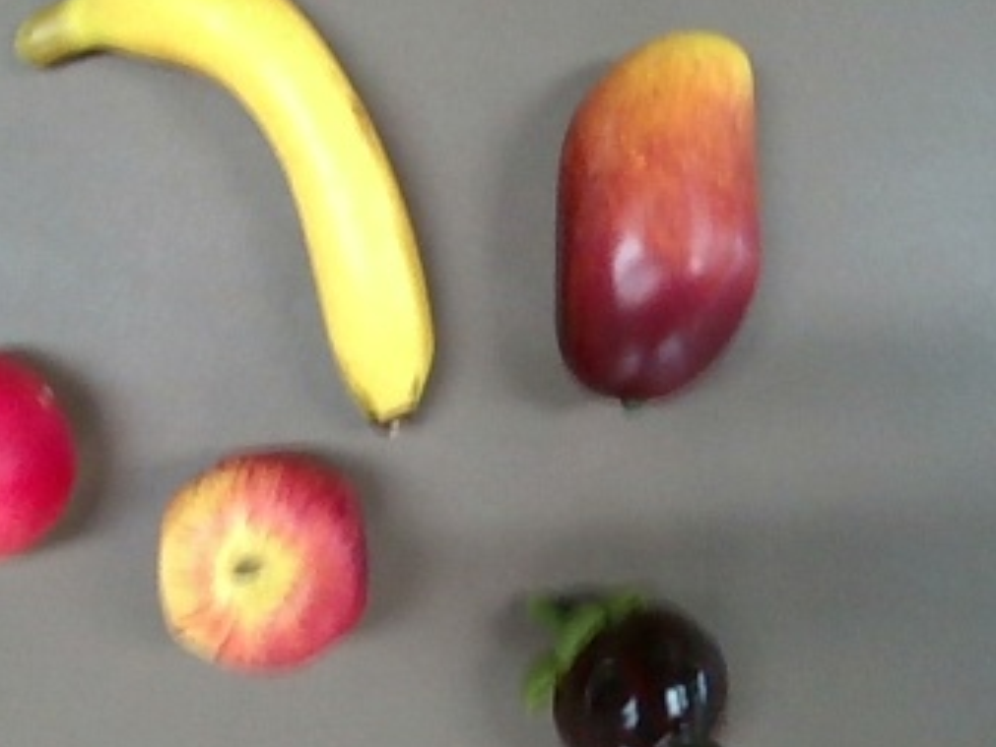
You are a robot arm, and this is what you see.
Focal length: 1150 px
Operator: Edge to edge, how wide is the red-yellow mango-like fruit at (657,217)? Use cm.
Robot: 6.3
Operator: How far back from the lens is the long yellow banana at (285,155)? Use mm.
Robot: 375
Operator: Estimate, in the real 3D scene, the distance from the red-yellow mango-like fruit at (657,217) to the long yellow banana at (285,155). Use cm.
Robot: 12.1
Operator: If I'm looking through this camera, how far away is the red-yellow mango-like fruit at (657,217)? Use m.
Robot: 0.352
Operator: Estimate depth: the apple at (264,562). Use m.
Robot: 0.354
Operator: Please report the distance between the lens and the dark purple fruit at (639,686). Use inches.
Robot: 14.2
